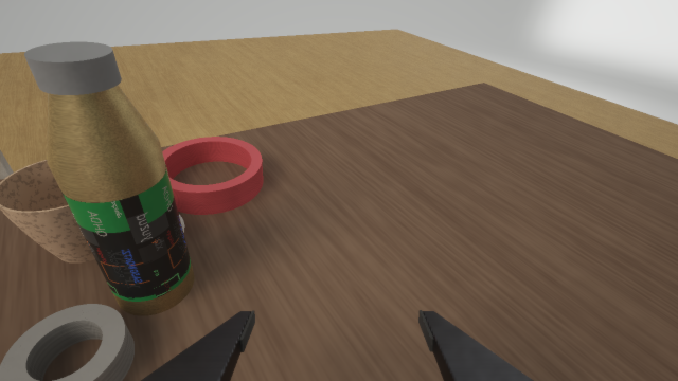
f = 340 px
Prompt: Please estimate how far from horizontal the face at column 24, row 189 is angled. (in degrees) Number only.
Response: 81

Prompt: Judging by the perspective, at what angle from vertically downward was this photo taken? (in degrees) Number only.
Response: 54

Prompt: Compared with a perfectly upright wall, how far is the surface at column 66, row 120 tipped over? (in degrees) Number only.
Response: 20

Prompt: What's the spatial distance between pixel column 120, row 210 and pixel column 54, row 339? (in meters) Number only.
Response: 0.09

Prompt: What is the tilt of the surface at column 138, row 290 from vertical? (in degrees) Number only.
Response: 0

